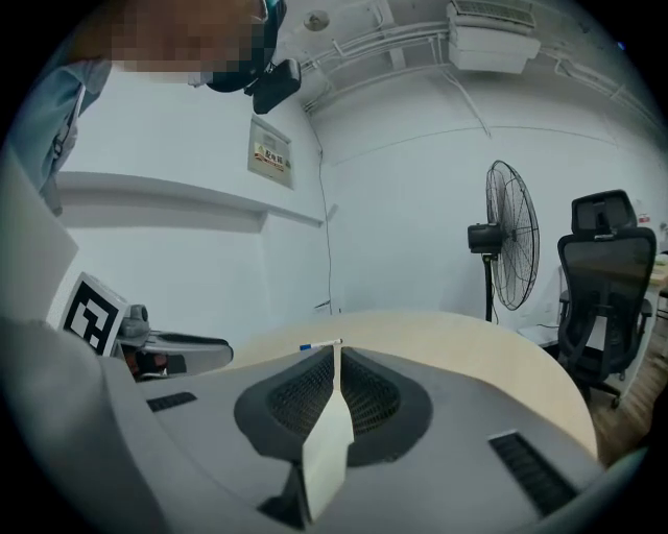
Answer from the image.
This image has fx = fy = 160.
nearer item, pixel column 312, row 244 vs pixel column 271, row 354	pixel column 271, row 354
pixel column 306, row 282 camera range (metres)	1.33
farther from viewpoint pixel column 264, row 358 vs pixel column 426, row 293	pixel column 426, row 293
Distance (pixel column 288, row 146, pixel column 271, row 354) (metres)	1.65
